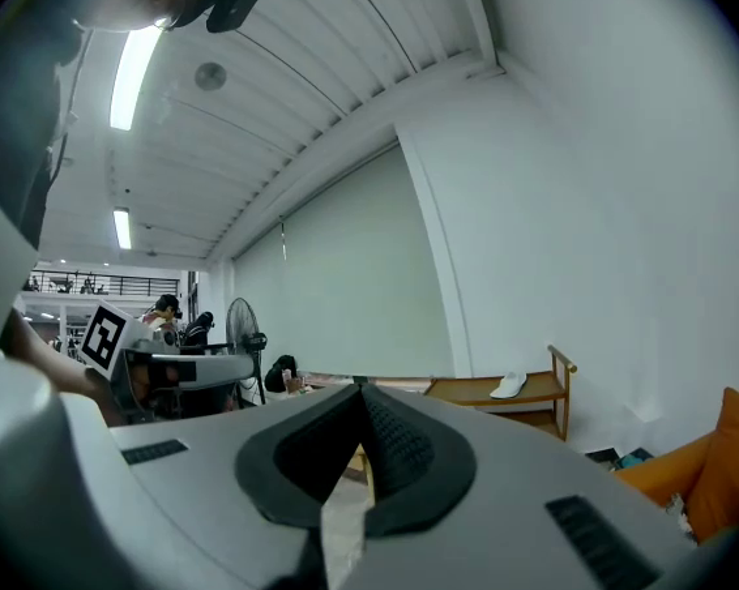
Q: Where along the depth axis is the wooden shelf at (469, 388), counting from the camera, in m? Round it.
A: approx. 0.88m
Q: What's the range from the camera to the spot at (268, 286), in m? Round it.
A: approx. 2.43m
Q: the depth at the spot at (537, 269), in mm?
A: approx. 863mm
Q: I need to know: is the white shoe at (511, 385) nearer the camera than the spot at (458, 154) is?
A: yes
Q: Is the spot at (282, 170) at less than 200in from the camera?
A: yes
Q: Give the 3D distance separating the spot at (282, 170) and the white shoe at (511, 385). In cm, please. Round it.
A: approx. 277cm
